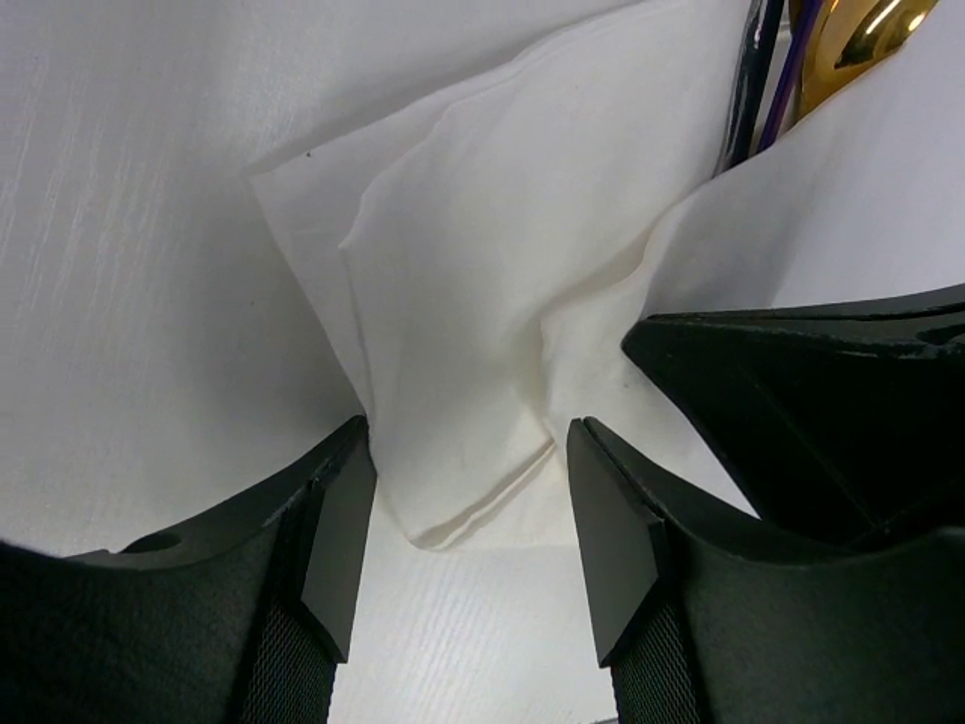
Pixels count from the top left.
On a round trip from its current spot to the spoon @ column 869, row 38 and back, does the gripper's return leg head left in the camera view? Yes.
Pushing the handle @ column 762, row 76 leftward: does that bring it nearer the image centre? Yes.
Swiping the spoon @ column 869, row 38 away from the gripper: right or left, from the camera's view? Right.
